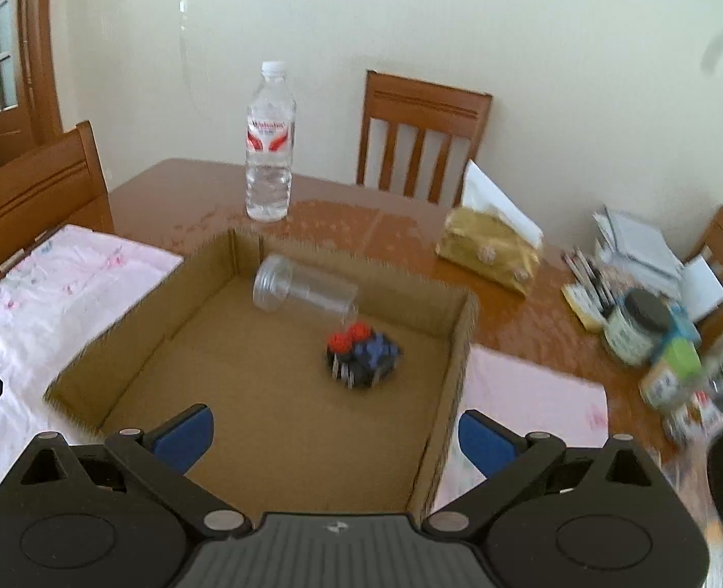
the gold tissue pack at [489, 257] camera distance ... 46 centimetres
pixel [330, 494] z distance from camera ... 23 centimetres
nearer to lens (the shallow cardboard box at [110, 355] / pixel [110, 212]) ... the shallow cardboard box at [110, 355]
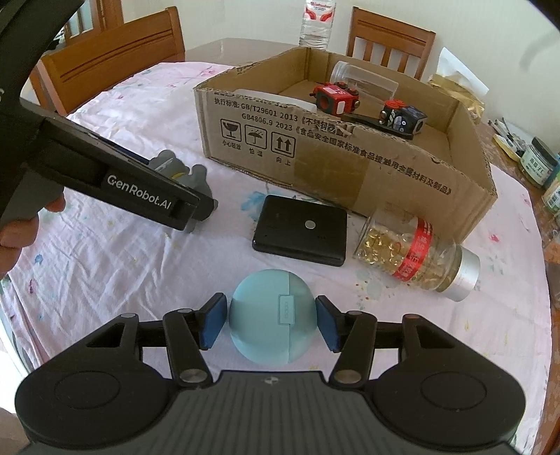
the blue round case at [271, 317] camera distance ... 13 centimetres
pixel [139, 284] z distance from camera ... 17 centimetres
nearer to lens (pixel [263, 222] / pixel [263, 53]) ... pixel [263, 222]
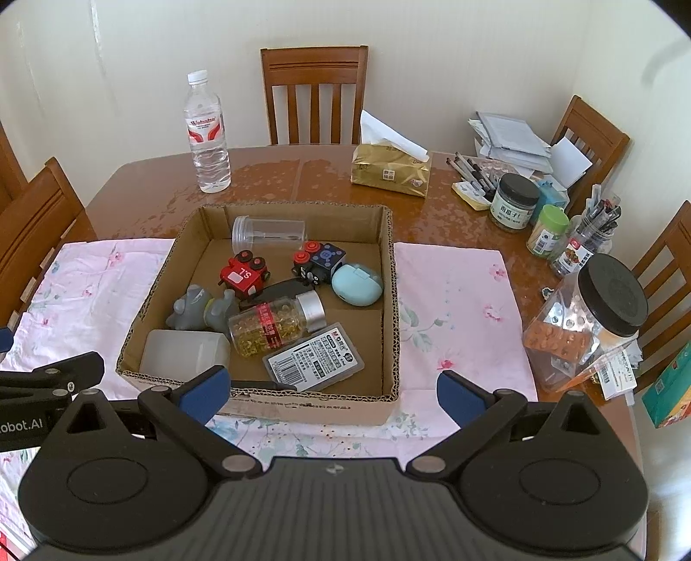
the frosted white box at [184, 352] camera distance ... 28 centimetres
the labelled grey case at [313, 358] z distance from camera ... 31 centimetres
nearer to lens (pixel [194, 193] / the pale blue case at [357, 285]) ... the pale blue case at [357, 285]
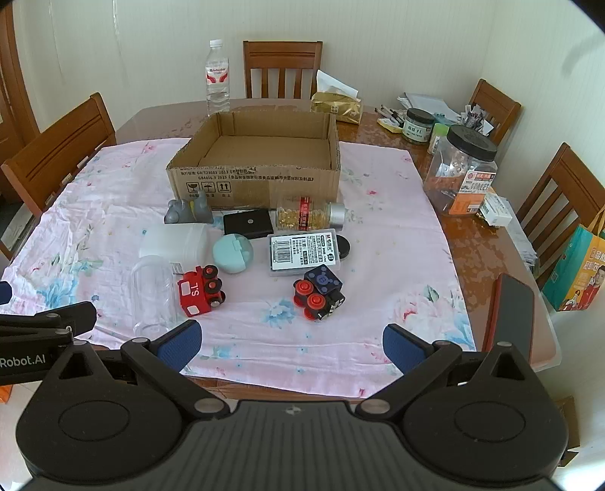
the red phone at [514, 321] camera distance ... 29 centimetres
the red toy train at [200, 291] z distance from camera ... 30 centimetres
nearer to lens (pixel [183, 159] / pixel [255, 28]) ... pixel [183, 159]
